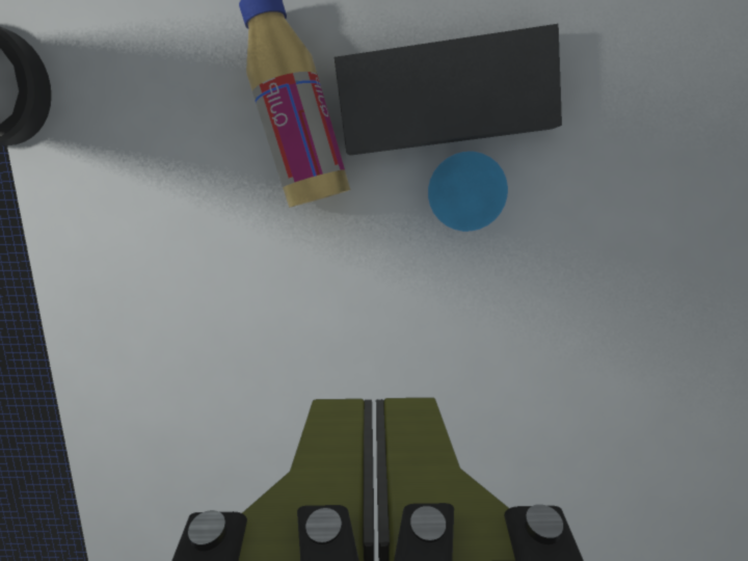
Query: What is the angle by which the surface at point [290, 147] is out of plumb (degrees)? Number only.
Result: 78
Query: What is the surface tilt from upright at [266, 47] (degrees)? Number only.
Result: 68
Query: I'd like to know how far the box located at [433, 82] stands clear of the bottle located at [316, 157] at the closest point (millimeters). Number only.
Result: 4
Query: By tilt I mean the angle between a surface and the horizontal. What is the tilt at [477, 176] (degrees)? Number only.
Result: 24
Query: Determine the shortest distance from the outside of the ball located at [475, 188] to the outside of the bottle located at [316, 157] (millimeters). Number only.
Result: 57
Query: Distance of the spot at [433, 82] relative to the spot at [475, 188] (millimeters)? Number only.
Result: 84
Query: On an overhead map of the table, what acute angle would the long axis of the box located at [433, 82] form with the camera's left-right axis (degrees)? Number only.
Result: 7
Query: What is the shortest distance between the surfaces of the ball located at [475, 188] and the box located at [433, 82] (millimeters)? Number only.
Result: 10
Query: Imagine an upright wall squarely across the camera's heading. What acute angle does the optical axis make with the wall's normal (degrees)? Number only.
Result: 77
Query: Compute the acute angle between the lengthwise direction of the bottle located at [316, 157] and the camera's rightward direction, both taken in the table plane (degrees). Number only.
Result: 74
